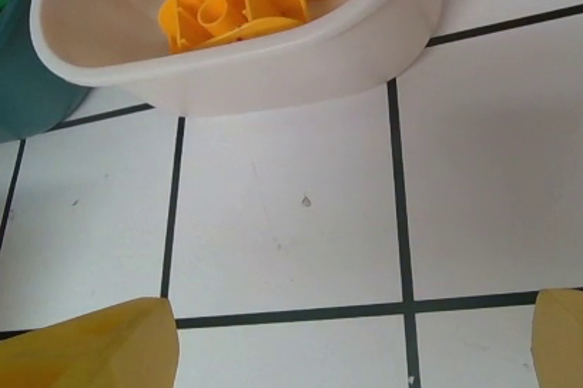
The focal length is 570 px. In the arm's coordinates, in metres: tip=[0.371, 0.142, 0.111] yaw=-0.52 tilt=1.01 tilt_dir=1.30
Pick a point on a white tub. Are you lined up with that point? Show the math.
White tub: pixel (241, 76)
Spot straight below the gripper: (466, 369)
Offset right in the image ~ -0.058 m
Offset up in the image ~ 0.093 m
Image right, in the arm's axes = (cos(yaw), sin(yaw)) = (cos(-0.52), sin(-0.52)) = (0.868, -0.497)
Image up, in the arm's axes = (-sin(yaw), cos(yaw)) = (0.497, 0.868)
Move = offset right * image right + offset up * image up = -0.058 * (0.868, -0.497) + 0.093 * (0.497, 0.868) = (-0.004, 0.110) m
New position = tip + move = (0.371, 0.142) + (-0.004, 0.110) = (0.367, 0.252) m
Distance to move = sqrt((-0.004)**2 + 0.110**2) = 0.110 m
Lined up (within 0.02 m)? 0.110 >= 0.02, so no
